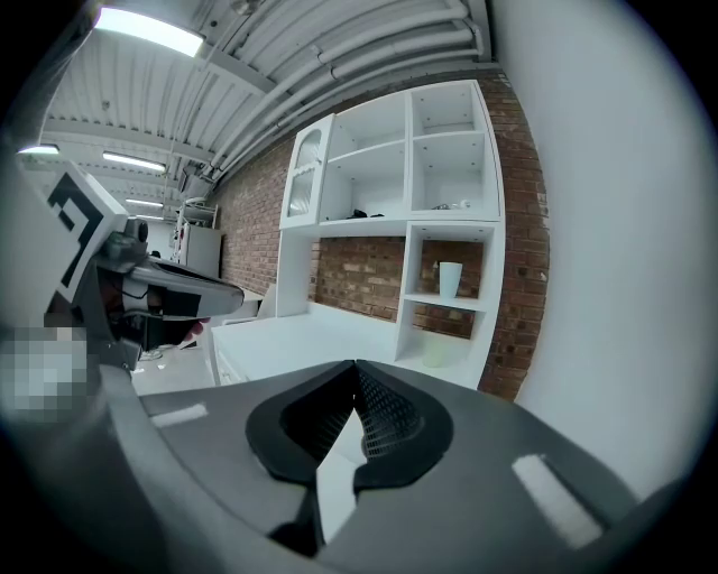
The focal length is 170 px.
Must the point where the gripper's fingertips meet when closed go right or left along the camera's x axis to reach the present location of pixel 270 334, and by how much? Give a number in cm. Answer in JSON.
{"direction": "left", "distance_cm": 38.6}

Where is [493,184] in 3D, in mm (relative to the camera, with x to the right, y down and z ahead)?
(418, -303, 400)

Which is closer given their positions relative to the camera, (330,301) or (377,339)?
(377,339)

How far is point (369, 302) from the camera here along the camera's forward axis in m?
0.964

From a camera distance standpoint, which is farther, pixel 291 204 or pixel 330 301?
pixel 330 301

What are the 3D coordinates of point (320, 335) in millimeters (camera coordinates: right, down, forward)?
(-178, 254, 769)

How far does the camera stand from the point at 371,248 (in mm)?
952

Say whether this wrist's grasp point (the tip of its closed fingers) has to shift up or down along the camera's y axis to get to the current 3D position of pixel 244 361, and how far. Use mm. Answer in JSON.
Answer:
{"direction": "down", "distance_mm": 204}

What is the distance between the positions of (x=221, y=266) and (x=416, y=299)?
2.968 m

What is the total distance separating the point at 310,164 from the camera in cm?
75.2

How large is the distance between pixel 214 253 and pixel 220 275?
362mm

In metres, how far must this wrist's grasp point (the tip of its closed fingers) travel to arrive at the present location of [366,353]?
0.580

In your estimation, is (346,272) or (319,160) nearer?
(319,160)

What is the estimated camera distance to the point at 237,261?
1920 mm

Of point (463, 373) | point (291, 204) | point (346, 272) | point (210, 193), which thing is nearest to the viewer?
point (463, 373)

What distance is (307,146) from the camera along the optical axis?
0.786m

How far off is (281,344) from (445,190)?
0.978 m

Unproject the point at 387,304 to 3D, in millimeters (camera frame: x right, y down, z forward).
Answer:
(160, 122, 910)

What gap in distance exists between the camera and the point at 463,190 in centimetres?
62.9

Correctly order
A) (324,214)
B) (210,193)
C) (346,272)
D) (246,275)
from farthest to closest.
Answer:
(210,193), (246,275), (346,272), (324,214)

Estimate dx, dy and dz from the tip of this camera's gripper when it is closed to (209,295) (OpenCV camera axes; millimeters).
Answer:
(-118, -42, 9)

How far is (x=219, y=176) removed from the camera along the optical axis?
7.161 feet

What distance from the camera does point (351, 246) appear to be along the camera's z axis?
3.352 feet

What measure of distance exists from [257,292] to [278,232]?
68.0 cm

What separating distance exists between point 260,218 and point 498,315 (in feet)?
6.951

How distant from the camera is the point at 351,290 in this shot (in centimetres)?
102.8

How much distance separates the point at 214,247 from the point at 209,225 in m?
1.003
